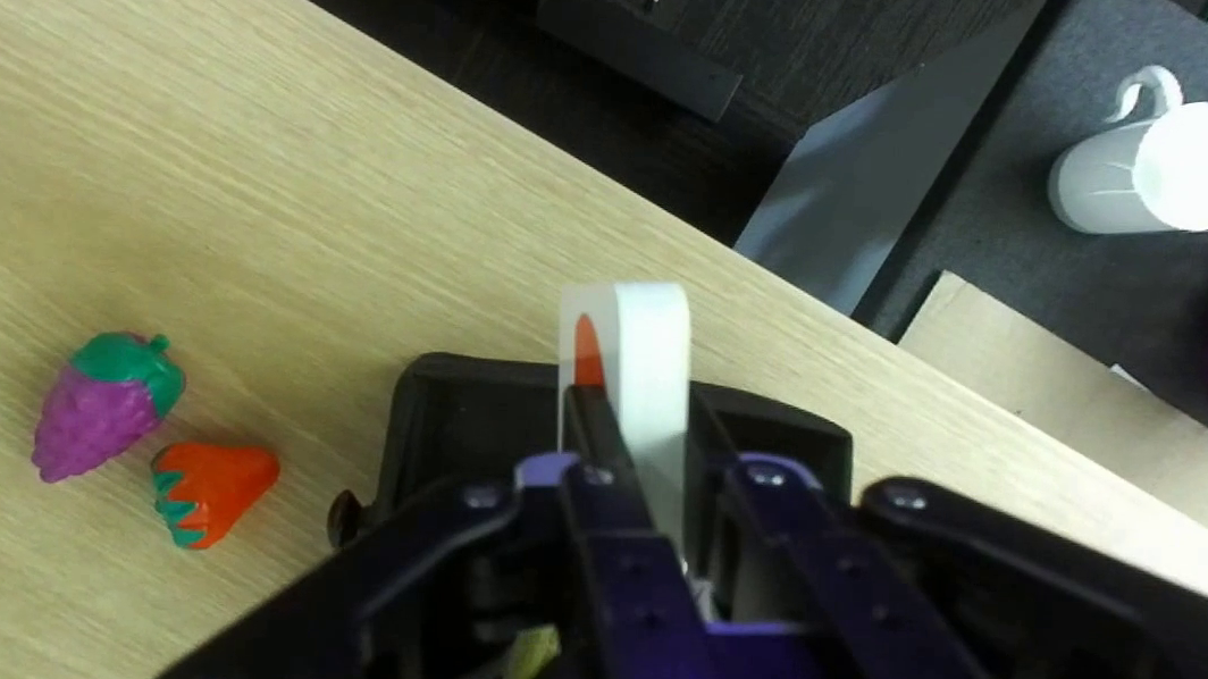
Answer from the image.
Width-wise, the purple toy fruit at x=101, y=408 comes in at 43 millimeters.
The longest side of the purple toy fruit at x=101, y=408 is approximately 69 millimeters.
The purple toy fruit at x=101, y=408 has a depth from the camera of 325 millimeters.
